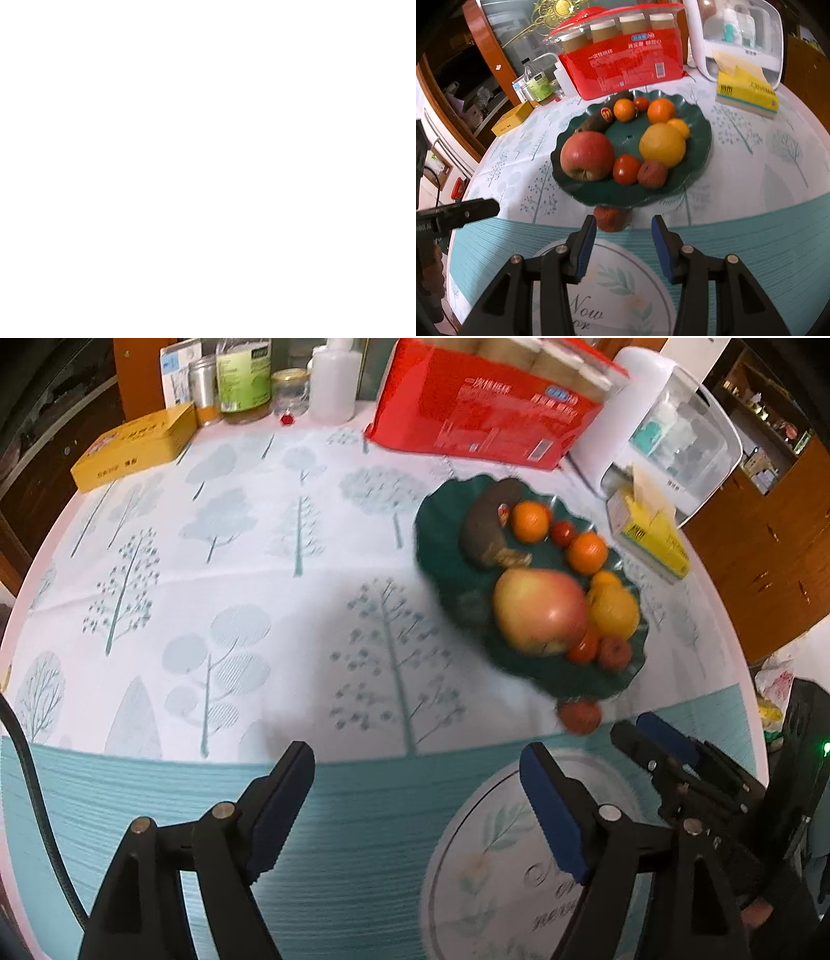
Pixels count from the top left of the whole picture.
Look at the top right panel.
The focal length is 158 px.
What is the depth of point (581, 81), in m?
0.318
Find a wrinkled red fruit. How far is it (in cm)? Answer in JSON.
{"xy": [652, 174], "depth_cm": 15.2}
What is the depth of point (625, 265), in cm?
14.1
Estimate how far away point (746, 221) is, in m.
0.128
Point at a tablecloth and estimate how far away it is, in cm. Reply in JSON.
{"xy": [752, 160], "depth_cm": 16.2}
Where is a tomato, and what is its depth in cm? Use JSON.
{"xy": [626, 169], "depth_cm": 17.2}
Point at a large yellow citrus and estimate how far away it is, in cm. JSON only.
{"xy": [662, 145], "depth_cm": 15.8}
